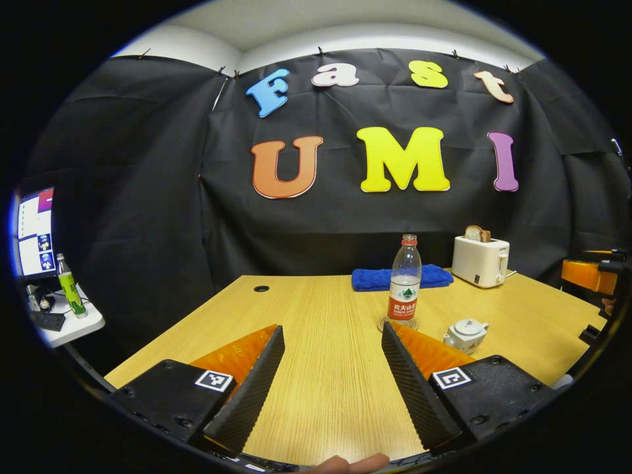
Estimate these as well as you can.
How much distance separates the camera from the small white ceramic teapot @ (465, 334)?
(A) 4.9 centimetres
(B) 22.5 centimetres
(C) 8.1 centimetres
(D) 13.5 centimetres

(B) 22.5 centimetres

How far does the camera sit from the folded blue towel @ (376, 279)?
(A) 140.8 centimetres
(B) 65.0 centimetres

(B) 65.0 centimetres

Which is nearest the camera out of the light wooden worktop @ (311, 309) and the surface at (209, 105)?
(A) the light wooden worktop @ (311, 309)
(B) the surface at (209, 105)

(A) the light wooden worktop @ (311, 309)

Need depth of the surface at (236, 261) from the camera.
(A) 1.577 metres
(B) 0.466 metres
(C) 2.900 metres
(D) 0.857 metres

(D) 0.857 metres

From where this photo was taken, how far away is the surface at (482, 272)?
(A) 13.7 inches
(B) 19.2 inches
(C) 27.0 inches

(B) 19.2 inches

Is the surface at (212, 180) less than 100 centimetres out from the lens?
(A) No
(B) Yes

(B) Yes

